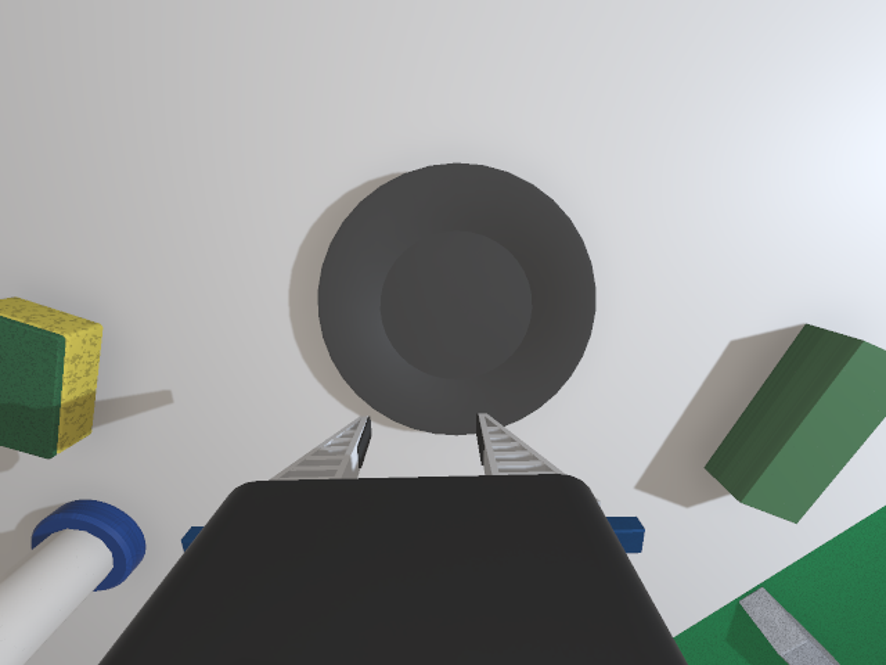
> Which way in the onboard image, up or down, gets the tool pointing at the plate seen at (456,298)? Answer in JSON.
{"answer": "up"}
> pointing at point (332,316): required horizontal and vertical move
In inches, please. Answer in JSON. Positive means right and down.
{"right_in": -2.9, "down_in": -0.8}
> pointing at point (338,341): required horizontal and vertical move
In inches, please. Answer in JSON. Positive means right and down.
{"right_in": -2.8, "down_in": -0.1}
